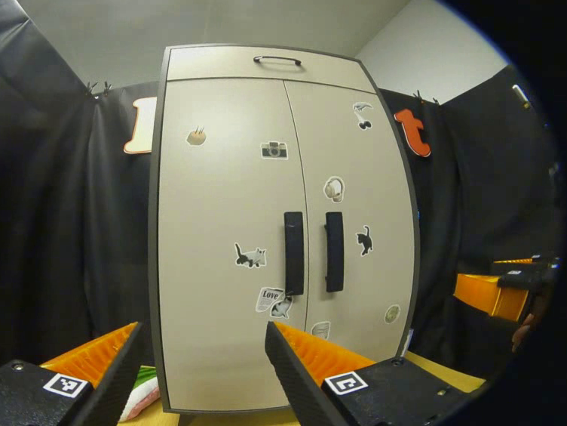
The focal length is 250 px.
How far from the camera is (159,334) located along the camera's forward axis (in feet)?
1.022

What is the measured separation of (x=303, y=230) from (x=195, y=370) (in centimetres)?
33.1

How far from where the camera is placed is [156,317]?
0.316 metres

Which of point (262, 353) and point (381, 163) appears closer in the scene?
point (262, 353)

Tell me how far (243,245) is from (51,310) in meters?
0.651

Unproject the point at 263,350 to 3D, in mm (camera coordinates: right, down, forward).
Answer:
(-15, 267, 359)

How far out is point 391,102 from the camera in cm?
110.1

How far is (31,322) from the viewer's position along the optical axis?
30.2 cm

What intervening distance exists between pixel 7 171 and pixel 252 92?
61.4 centimetres

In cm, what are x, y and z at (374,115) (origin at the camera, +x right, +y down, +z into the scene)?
(23.2, -24.9, 50.2)

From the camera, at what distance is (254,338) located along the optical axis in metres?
0.357

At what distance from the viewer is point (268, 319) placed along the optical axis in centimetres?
36.7

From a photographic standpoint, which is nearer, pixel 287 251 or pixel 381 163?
pixel 287 251

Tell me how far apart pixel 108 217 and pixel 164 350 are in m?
0.616

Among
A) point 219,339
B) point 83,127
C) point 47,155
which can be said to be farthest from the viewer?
point 83,127

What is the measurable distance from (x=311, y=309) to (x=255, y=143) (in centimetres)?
33.5

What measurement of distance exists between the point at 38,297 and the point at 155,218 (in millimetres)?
518

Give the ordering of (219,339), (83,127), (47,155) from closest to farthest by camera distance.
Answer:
(219,339) < (47,155) < (83,127)

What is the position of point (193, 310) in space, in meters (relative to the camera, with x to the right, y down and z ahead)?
(-0.133, 0.177, 0.334)

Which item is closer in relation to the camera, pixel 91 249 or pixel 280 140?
pixel 280 140

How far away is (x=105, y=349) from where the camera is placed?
79 mm

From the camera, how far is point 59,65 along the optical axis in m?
0.389

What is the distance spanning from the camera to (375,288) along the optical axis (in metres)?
0.436
